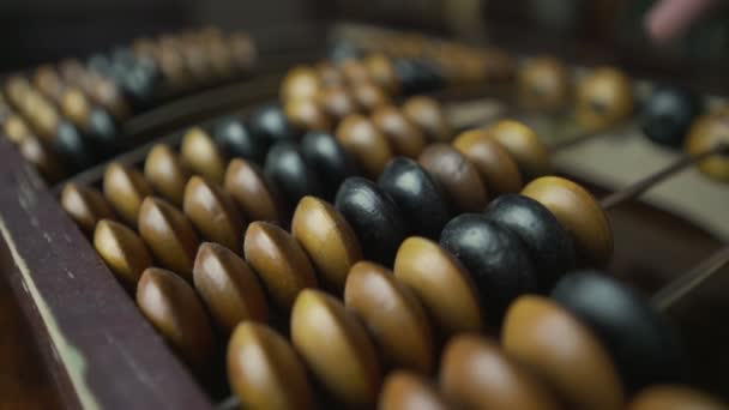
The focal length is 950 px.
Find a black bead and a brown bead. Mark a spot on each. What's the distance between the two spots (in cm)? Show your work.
Black bead: at (624, 327), depth ≈ 13.5 cm
Brown bead: at (391, 317), depth ≈ 14.4 cm
Gap across the image ≈ 3.3 cm
Depth gap = 14.4 - 13.5 = 0.9 cm
Straight-line distance = √(gap across the image² + depth gap²) = √(3.3² + 0.9²) = 3.4 cm
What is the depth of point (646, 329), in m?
0.134
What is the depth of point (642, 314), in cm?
13.4
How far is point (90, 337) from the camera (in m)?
0.143
